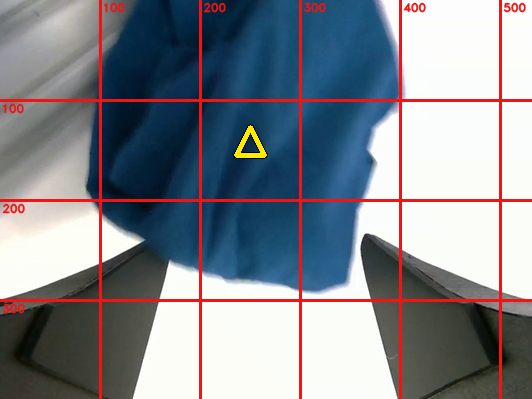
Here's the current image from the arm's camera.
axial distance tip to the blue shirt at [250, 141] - 4.0 centimetres
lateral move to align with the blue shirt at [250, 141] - left: 0.6 centimetres
